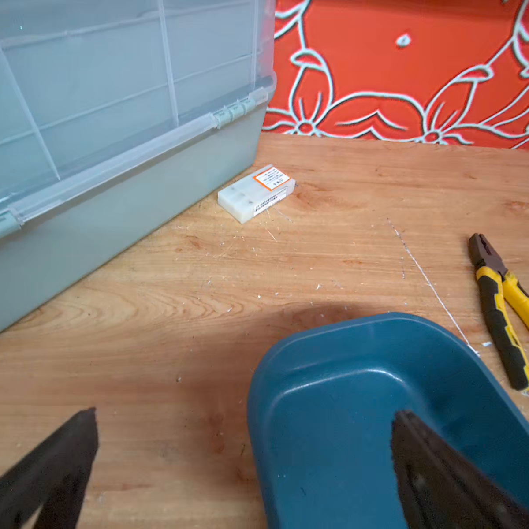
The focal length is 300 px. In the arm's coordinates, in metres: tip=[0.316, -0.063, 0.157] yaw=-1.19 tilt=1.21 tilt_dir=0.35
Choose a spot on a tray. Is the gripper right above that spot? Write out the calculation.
Tray: at (339, 375)
Where the gripper would land: (223, 489)
Gap right in the image: about 0.096 m
Gap up in the image: about 0.073 m
Image right, in the arm's axes = (cos(yaw), sin(yaw)) = (cos(-1.19), sin(-1.19)) = (0.372, -0.928)
Image up, in the arm's axes = (-sin(yaw), cos(yaw)) = (0.928, 0.372)
Move = gap right * image right + gap up * image up = 0.096 * (0.372, -0.928) + 0.073 * (0.928, 0.372) = (0.103, -0.062) m
New position = tip + move = (0.316, -0.063) + (0.103, -0.062) = (0.419, -0.125) m
Length of the move = sqrt(0.103^2 + (-0.062)^2) = 0.120 m
Lined up (within 0.02 m)? 0.120 >= 0.02, so no
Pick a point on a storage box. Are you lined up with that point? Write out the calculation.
Storage box: at (25, 129)
Where the gripper would land: (223, 489)
Gap right in the image: about -0.121 m
Gap up in the image: about 0.134 m
Image right, in the arm's axes = (cos(yaw), sin(yaw)) = (cos(-1.19), sin(-1.19)) = (0.372, -0.928)
Image up, in the arm's axes = (-sin(yaw), cos(yaw)) = (0.928, 0.372)
Move = gap right * image right + gap up * image up = -0.121 * (0.372, -0.928) + 0.134 * (0.928, 0.372) = (0.079, 0.162) m
New position = tip + move = (0.316, -0.063) + (0.079, 0.162) = (0.395, 0.099) m
Length of the move = sqrt(0.079^2 + 0.162^2) = 0.180 m
Lined up (within 0.02 m)? 0.180 >= 0.02, so no
